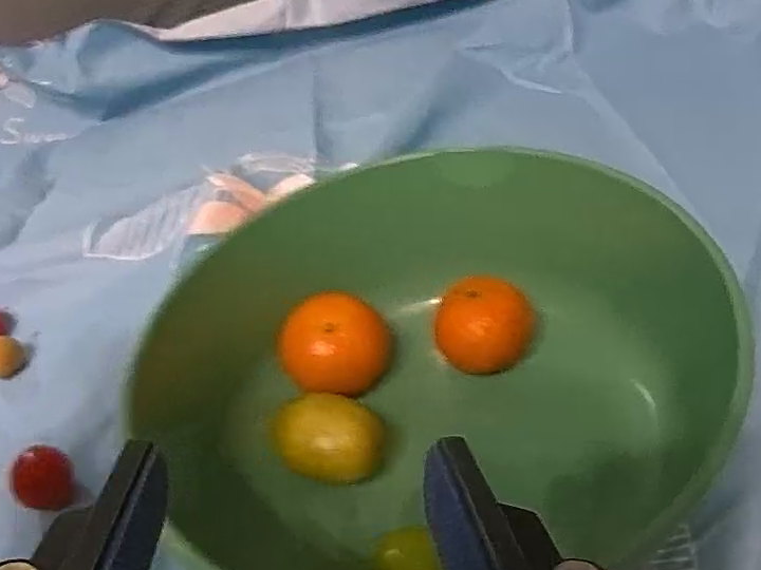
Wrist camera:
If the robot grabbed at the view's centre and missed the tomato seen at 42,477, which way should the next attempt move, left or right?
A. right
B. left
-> B
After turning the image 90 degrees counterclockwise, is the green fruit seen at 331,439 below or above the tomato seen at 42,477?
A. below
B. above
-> B
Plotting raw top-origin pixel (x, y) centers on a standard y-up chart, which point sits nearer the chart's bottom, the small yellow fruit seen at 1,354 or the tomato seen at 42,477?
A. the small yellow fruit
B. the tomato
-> A
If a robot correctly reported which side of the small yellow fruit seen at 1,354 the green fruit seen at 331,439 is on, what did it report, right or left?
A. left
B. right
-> B
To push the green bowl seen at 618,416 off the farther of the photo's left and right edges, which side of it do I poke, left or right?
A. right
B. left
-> A
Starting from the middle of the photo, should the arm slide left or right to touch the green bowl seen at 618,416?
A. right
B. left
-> A
